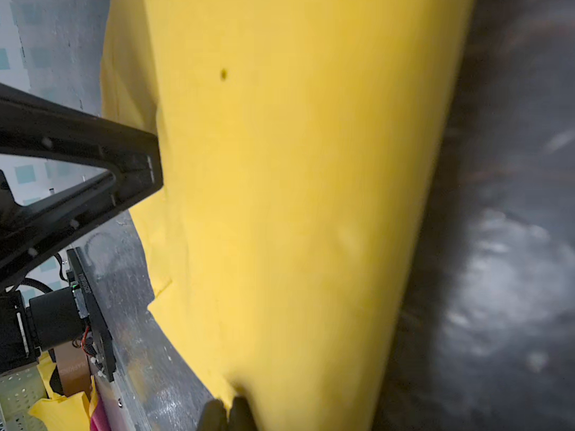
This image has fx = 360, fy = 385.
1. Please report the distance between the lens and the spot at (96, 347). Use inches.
15.7
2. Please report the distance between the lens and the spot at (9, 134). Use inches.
3.4
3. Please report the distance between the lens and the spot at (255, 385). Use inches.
3.3
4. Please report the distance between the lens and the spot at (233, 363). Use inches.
3.5
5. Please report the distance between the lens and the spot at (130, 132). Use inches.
4.1
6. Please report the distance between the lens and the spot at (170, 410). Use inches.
7.5
